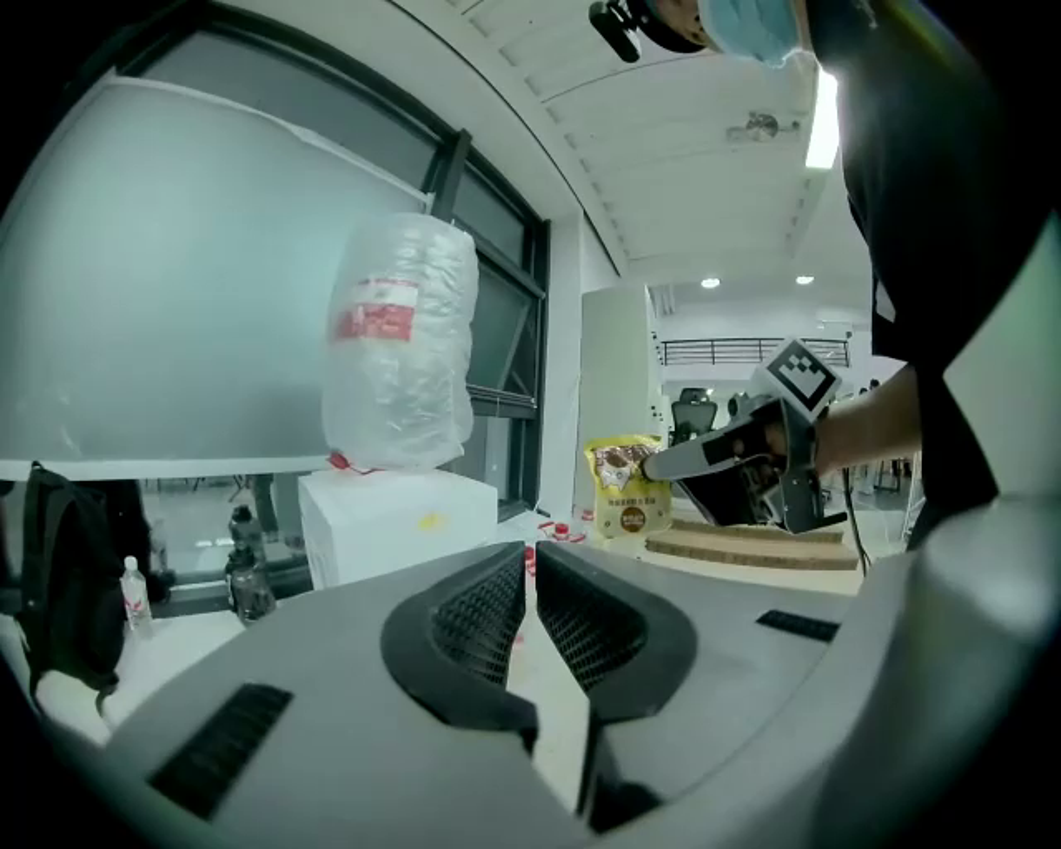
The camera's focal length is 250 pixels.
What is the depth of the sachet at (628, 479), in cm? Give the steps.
Physical size ≈ 9.0 cm
Opposite edges: (622, 436), (636, 533)
Apparent size = √((636 - 622)² + (533 - 436)²) = 98 px
Depth = focal length × physical size / apparent size = 250 × 9.0 / 98 = 23.0 cm
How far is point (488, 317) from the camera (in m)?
1.48
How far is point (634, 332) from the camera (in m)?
1.43
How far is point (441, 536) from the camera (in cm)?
37.5
